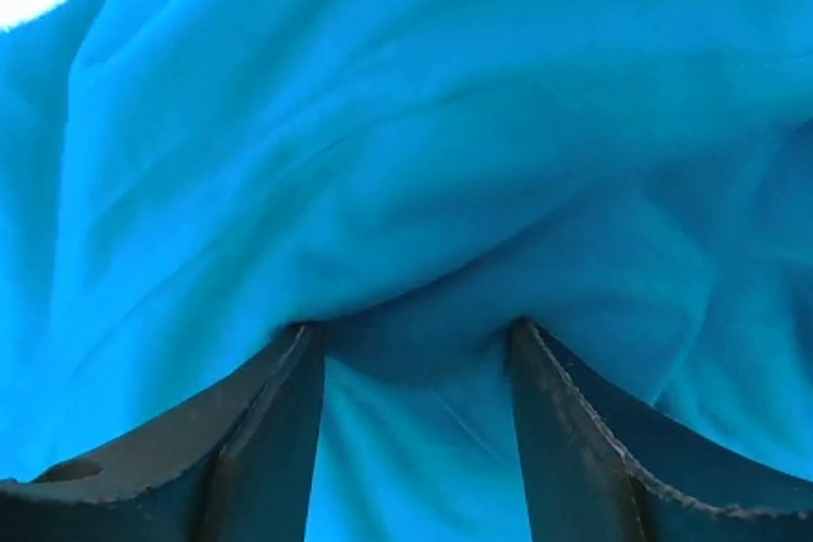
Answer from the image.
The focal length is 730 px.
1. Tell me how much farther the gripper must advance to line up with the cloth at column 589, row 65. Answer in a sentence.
The along-axis distance from the fingertips to the cloth at column 589, row 65 works out to 1.6 cm.
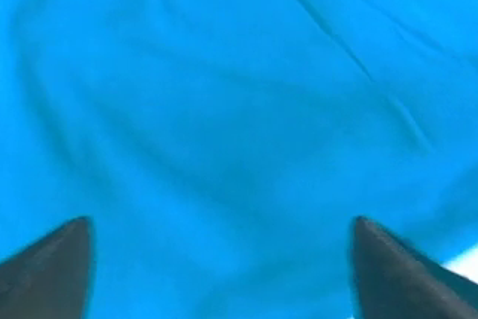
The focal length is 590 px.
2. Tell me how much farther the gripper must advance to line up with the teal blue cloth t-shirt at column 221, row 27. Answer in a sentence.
The along-axis distance from the fingertips to the teal blue cloth t-shirt at column 221, row 27 works out to 8.8 cm.
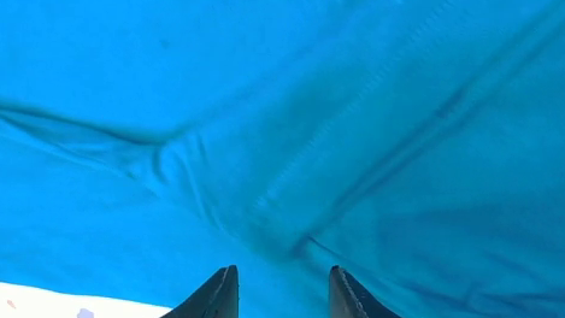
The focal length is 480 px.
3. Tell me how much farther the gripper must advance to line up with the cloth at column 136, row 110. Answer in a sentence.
The along-axis distance from the fingertips to the cloth at column 136, row 110 works out to 9.2 cm.
